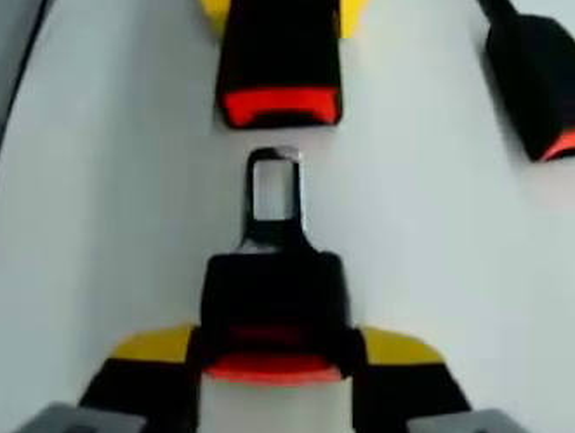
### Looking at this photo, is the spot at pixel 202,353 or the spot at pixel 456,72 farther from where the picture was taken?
The spot at pixel 456,72

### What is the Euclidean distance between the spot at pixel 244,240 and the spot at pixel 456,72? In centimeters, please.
12.5 centimetres

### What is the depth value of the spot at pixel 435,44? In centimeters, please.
15.7 centimetres

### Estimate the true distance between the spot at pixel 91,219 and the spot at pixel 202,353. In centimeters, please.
8.7 centimetres

